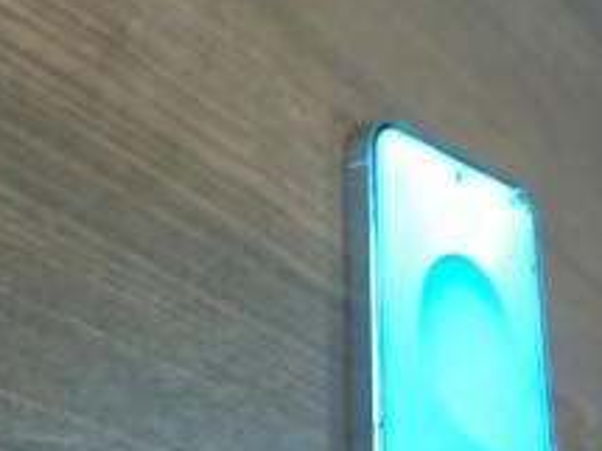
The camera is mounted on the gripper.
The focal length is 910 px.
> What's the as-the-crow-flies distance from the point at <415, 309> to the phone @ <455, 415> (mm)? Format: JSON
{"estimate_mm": 25}
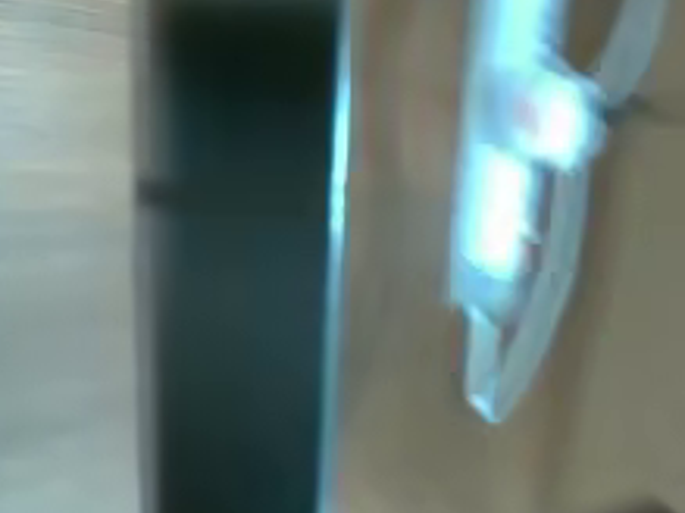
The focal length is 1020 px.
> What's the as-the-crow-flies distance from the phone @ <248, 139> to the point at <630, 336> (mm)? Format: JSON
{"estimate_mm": 920}
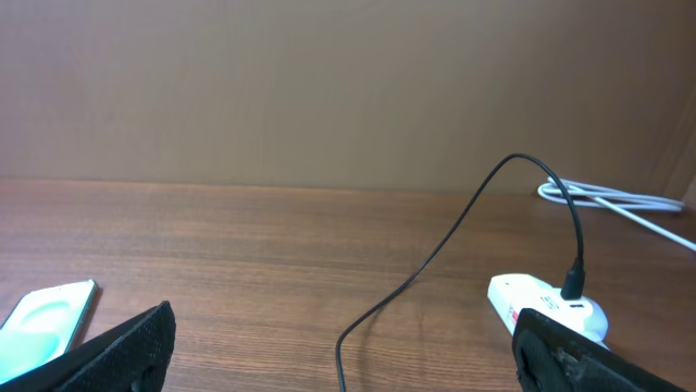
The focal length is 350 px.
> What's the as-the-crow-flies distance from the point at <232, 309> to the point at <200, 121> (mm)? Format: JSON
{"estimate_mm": 371}
